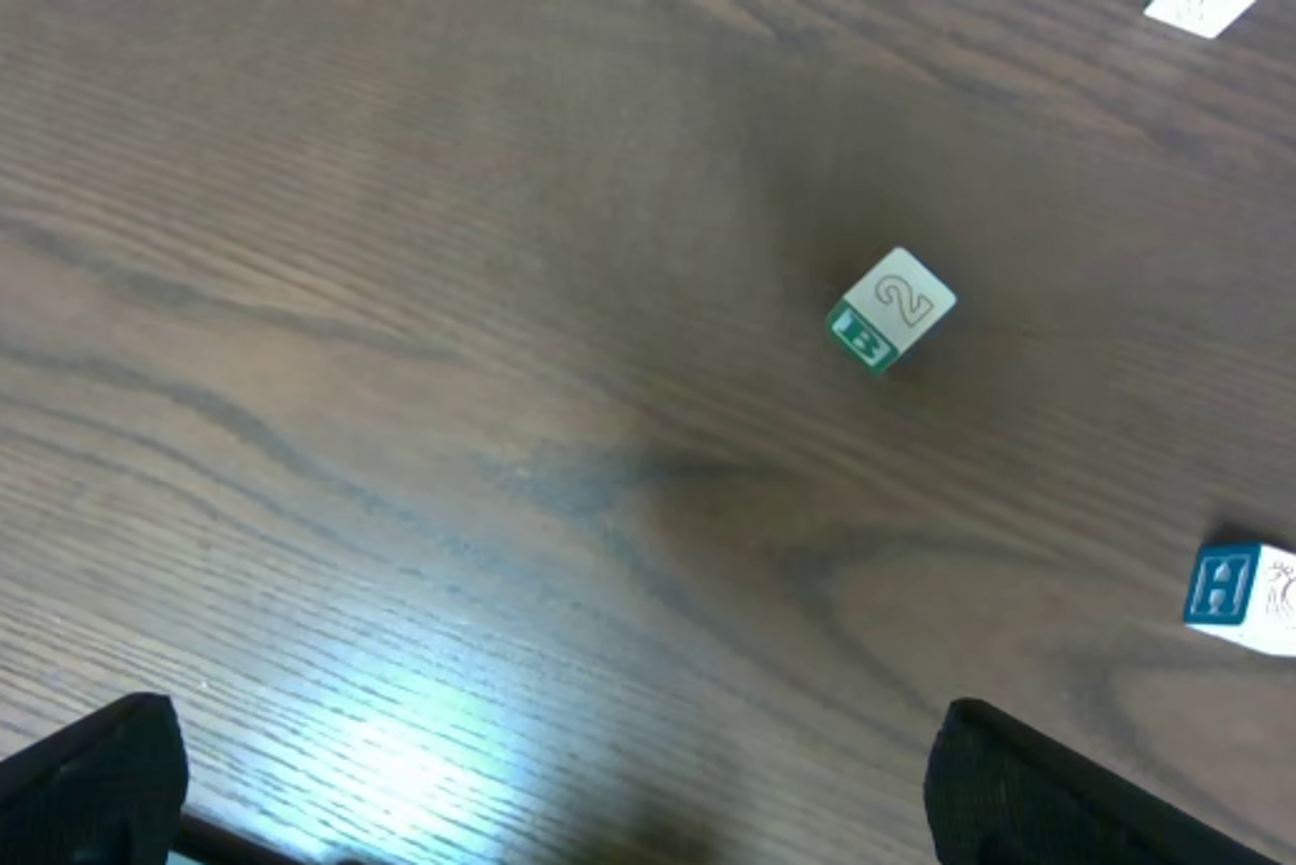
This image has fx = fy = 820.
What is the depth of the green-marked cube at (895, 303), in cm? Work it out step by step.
True size ≈ 4.0 cm
Edge pixels: (849, 350), (928, 270)
Size in the image = √((928 - 849)² + (350 - 270)²) = 112 px
Depth = focal length × true size / size in the image = 820 × 4.0 / 112 = 29.3 cm
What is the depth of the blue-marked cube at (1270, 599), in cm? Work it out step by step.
True size ≈ 3.5 cm
Edge pixels: (1257, 649), (1284, 550)
Size in the image = √((1284 - 1257)² + (649 - 550)²) = 103 px
Depth = focal length × true size / size in the image = 820 × 3.5 / 103 = 27.9 cm
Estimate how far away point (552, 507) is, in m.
0.320
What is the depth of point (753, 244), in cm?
33.4
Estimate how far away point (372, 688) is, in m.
0.312
